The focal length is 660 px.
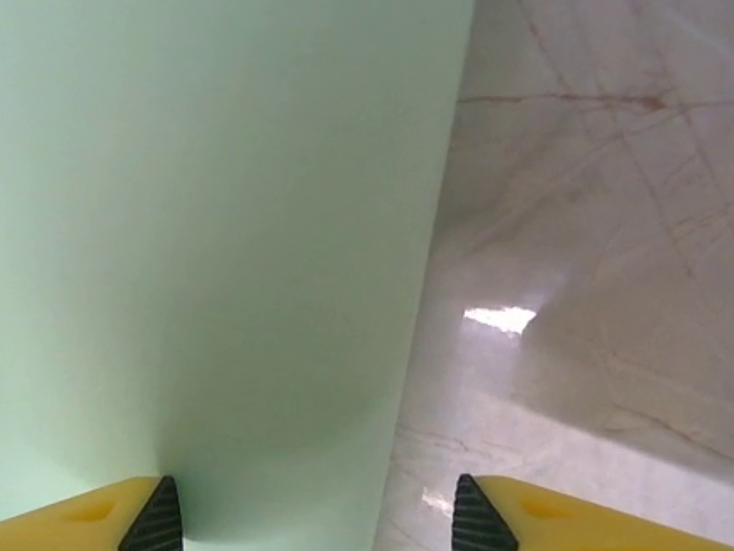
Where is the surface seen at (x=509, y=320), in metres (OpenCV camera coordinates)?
(0.021, 0.007, 0.102)

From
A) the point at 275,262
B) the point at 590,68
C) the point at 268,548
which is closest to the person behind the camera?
the point at 590,68

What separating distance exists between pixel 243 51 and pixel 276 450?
0.225 ft

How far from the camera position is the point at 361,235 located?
103 millimetres

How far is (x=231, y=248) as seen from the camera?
0.105 metres

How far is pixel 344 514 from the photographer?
12.7 centimetres

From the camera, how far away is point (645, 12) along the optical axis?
78mm

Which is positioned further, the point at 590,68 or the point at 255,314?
the point at 255,314

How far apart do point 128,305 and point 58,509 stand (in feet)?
0.142

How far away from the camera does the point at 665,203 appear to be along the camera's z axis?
0.284ft

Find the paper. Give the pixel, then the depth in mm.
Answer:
[164,157], 102 mm

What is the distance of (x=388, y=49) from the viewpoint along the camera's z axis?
90mm

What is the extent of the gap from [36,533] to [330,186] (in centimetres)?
6.0

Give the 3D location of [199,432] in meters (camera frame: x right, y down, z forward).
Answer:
(-0.031, 0.029, 0.119)

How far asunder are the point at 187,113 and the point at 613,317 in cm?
6.9

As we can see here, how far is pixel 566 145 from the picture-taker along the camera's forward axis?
0.088m

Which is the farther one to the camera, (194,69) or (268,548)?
(268,548)

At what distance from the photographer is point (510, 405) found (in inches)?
4.28
